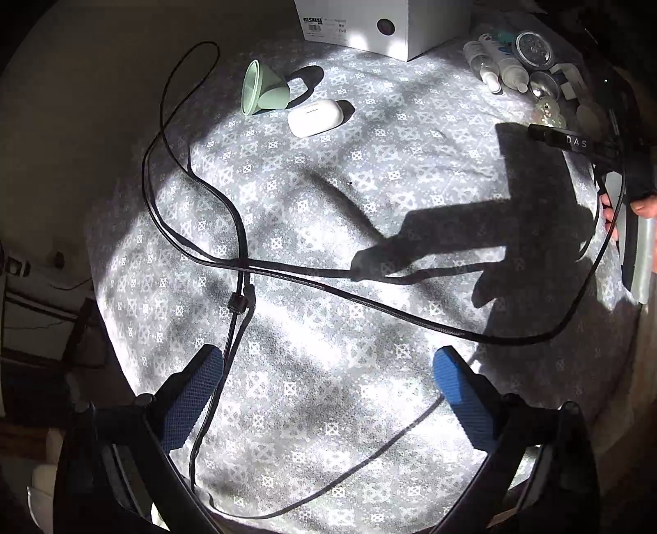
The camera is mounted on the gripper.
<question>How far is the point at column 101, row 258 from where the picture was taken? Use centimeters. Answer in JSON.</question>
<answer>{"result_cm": 25.2}</answer>
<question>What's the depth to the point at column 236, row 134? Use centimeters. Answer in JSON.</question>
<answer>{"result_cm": 23.3}</answer>
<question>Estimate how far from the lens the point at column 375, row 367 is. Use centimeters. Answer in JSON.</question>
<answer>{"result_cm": 16.0}</answer>
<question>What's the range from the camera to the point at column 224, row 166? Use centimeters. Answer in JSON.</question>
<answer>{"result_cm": 22.3}</answer>
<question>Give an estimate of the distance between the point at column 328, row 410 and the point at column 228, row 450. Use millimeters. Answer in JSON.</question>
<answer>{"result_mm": 98}</answer>
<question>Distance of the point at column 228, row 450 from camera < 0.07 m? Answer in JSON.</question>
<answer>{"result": false}</answer>
